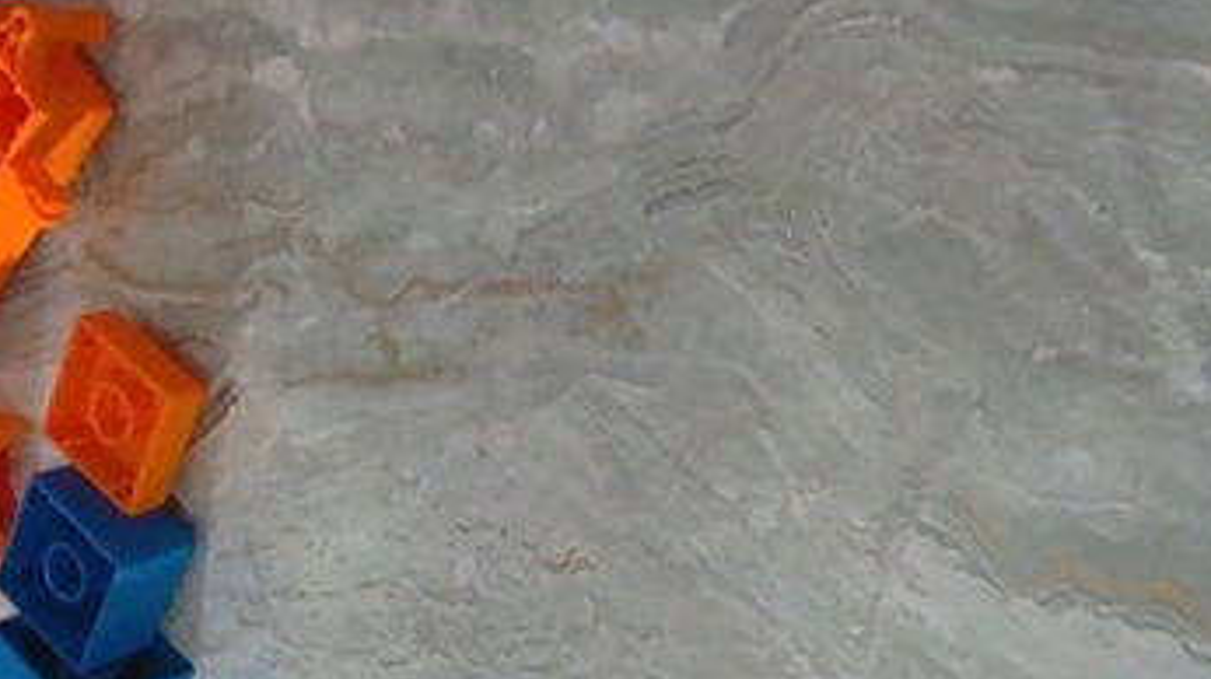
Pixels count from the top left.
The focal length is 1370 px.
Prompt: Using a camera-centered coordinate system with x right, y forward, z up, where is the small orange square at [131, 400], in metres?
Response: (-0.108, 0.286, -0.016)

